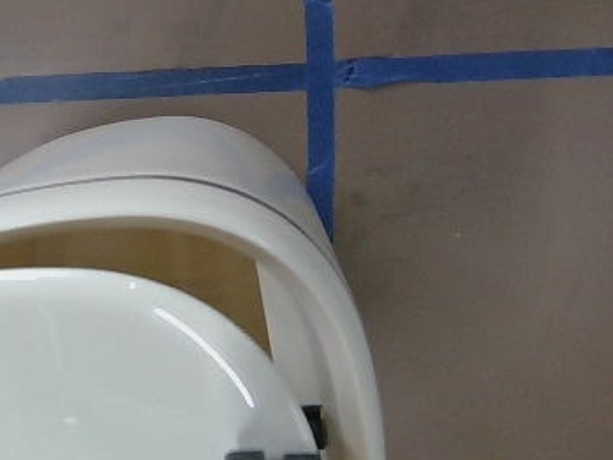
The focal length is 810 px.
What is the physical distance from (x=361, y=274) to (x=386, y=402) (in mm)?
57

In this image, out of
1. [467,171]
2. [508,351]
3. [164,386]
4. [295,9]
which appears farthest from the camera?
[508,351]

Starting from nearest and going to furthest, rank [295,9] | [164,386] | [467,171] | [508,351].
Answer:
1. [164,386]
2. [295,9]
3. [467,171]
4. [508,351]

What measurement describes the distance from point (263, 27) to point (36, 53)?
0.08m

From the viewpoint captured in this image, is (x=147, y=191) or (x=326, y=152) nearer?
(x=147, y=191)

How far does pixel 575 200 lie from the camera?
31.7 centimetres

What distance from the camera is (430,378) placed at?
1.106 feet

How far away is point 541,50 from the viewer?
0.30 m

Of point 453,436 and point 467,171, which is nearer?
point 467,171

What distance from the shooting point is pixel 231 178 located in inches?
8.56

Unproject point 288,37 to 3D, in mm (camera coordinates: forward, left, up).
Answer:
(292, 7, 69)

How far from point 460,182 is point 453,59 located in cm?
4.6

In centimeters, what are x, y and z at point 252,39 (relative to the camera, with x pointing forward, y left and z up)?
(29.1, 1.9, 6.9)

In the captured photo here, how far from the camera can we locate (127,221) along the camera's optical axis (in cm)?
16.8

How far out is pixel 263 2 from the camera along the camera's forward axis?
287 millimetres

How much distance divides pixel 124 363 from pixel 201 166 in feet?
0.22

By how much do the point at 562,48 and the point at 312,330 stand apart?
0.17m

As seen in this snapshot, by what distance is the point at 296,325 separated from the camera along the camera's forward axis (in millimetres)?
182

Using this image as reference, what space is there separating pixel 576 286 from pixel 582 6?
0.347 feet

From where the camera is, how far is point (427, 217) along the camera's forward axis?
1.037 feet

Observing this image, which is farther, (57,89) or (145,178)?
(57,89)

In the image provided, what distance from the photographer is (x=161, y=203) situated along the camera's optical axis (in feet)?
0.56

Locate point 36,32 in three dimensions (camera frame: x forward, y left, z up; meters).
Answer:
(0.285, 0.098, 0.071)
